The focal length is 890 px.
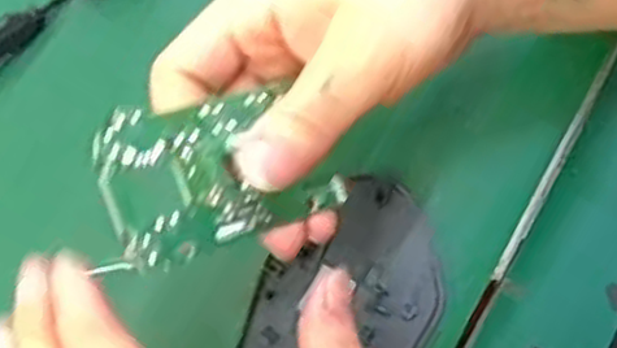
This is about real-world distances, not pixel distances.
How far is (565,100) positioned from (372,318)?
0.14 metres

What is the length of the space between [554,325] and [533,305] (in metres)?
0.01

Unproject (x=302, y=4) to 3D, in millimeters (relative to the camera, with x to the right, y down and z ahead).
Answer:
(-2, -55, 289)

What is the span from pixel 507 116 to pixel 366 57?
0.14 meters

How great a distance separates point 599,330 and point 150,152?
0.657 feet

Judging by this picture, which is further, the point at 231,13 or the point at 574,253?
the point at 574,253

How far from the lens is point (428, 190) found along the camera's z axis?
38.4 centimetres

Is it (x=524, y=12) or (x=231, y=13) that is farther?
(x=524, y=12)

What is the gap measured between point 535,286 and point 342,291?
105 mm

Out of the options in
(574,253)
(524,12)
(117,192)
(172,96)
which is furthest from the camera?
(574,253)

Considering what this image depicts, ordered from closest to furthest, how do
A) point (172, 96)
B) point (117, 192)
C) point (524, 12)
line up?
1. point (117, 192)
2. point (172, 96)
3. point (524, 12)

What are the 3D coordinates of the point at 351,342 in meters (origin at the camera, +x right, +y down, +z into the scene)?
(0.014, 0.054, 0.289)

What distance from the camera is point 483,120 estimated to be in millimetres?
397

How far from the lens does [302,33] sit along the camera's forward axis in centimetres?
29.3

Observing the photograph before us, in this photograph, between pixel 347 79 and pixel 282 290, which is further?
pixel 282 290

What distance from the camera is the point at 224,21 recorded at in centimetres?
29.3

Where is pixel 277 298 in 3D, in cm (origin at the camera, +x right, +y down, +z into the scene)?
(-1.2, 5.1, 37.2)

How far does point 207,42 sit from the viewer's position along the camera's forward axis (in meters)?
0.29

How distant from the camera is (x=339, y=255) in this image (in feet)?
1.23

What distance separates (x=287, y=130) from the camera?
27.0 cm

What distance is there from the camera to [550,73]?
40.2cm

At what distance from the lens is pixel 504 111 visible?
1.310 ft

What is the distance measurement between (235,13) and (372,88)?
0.05 m
